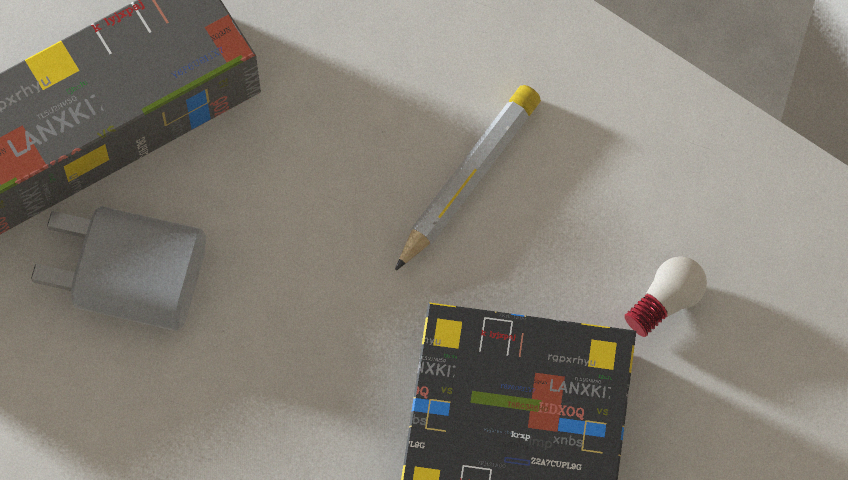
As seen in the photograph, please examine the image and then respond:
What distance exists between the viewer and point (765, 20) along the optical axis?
5.659 feet

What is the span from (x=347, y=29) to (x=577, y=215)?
4.69 inches

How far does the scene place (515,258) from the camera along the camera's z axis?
1.135 m

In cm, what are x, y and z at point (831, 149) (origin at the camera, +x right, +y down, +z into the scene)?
(18.6, -4.1, 135.2)

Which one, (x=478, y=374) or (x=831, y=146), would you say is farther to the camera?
(x=831, y=146)

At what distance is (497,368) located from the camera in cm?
109.2

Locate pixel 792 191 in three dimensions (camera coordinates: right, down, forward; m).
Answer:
(0.142, -0.019, 1.145)

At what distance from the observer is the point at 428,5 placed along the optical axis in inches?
46.20

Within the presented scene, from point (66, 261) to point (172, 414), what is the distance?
7.5cm

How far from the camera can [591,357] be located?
3.586ft

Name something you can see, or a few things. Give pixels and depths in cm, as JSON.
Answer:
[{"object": "pencil", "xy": [470, 172], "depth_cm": 113.8}]

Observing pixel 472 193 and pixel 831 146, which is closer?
pixel 472 193

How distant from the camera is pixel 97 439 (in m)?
1.110

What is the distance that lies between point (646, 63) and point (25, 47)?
244 mm

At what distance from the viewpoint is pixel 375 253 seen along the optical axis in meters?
1.136

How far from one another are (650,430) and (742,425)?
0.113ft

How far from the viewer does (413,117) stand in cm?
115.6
